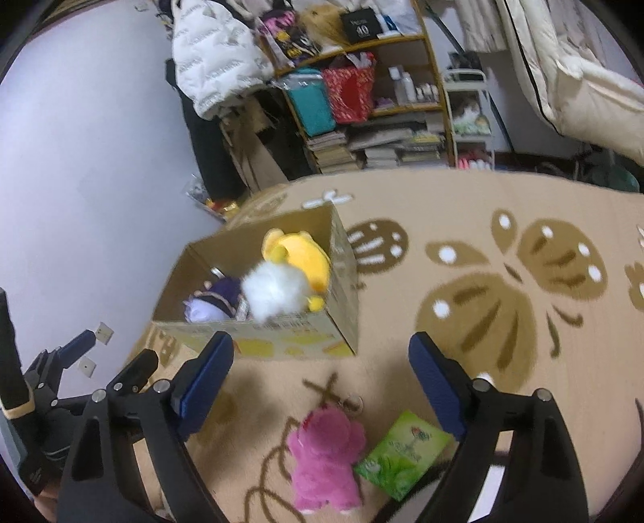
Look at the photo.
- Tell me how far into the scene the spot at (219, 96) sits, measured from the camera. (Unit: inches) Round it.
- Estimated at 28 inches.
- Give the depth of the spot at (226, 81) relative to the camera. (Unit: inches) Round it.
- Approximately 27 inches.
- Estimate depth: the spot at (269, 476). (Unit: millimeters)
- Looks like 195 millimeters.
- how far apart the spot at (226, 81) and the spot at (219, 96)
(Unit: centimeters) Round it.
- Roughly 6 centimeters in a straight line.
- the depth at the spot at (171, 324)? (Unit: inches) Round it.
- Somewhere near 10 inches.
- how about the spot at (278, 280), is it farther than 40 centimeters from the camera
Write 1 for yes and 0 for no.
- 0
